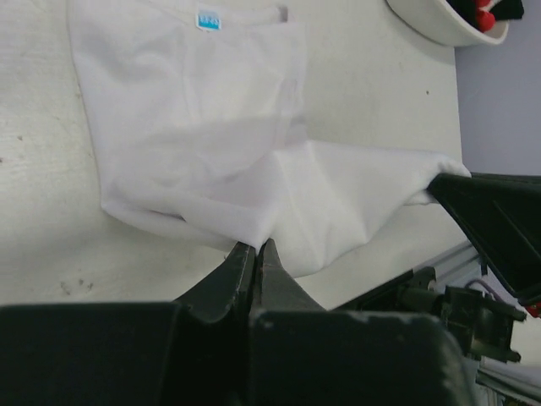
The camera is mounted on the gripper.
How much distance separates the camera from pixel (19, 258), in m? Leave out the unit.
0.233
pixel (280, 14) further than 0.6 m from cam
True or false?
false
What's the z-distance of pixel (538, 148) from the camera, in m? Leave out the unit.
0.584
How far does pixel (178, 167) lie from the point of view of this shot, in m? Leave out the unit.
0.296
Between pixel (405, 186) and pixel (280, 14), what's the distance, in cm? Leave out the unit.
26.6
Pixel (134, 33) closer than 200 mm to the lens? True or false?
false
